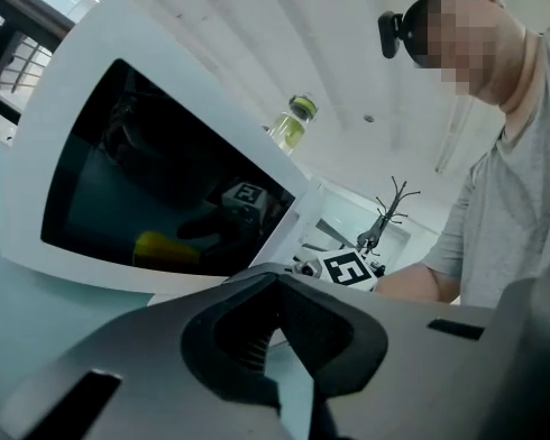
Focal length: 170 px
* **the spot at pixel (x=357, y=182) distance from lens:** 154.7 inches.
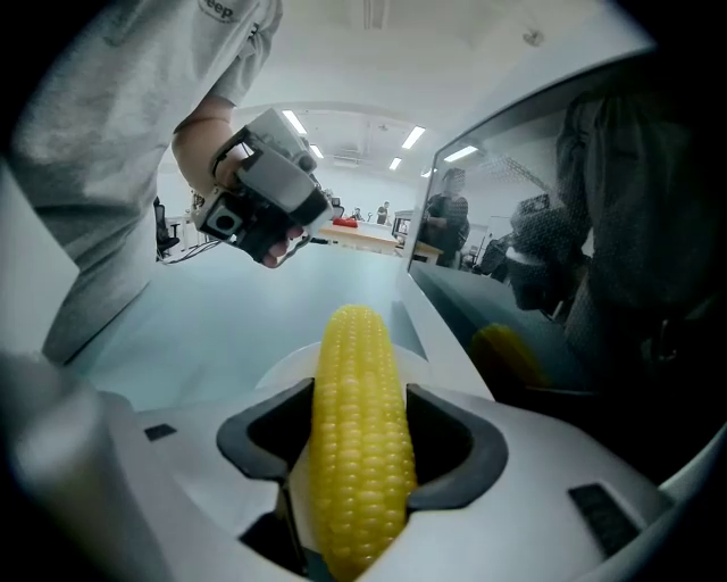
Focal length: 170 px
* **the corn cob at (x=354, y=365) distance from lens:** 3.8 inches.
